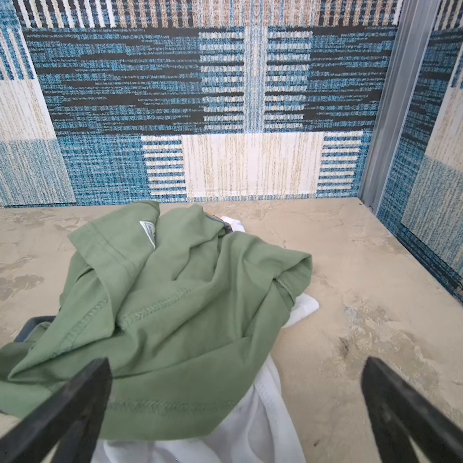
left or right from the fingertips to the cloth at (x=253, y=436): right
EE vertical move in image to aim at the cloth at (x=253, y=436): down
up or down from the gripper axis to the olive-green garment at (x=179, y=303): down
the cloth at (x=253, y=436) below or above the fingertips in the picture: below
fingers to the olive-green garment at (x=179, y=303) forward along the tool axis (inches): 2.6
